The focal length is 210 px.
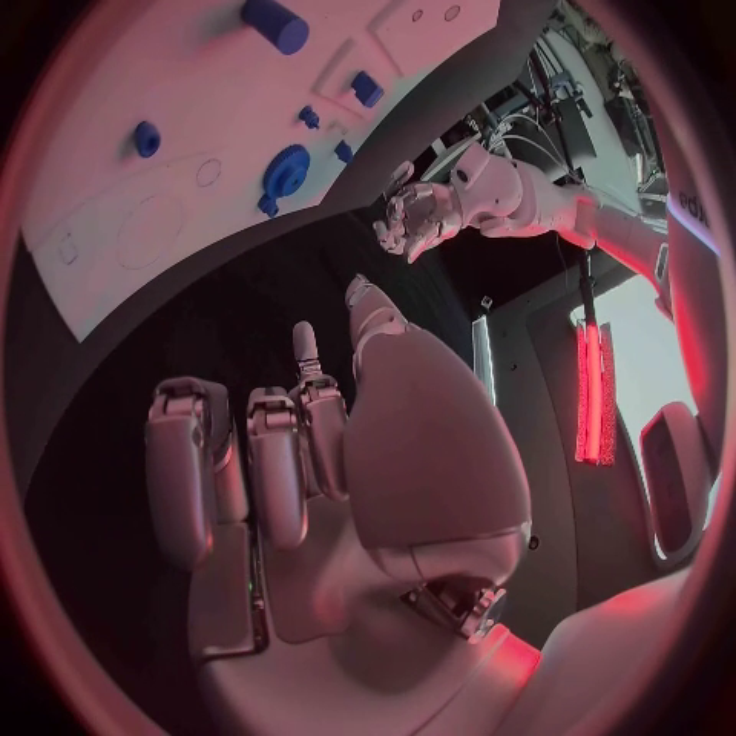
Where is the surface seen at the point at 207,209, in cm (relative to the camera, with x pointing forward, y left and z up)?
(14.5, 14.9, 12.3)

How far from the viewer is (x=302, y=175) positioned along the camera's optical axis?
0.203 m

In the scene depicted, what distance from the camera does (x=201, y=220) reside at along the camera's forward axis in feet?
0.487

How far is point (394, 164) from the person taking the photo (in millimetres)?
468

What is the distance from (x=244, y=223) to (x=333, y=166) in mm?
161

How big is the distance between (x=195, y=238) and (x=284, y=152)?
0.118m

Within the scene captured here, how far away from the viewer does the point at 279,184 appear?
0.192m

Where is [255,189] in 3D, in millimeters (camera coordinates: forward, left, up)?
(182, 120, 160)

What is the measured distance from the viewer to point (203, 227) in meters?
0.158

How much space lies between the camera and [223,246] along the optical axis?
0.236 m

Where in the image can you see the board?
(170,92)

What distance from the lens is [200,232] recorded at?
0.160 metres

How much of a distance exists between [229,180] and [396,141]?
0.374m

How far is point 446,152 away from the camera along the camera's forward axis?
112.0 centimetres

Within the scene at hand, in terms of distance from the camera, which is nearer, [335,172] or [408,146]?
[335,172]

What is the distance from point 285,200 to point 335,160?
0.301 ft
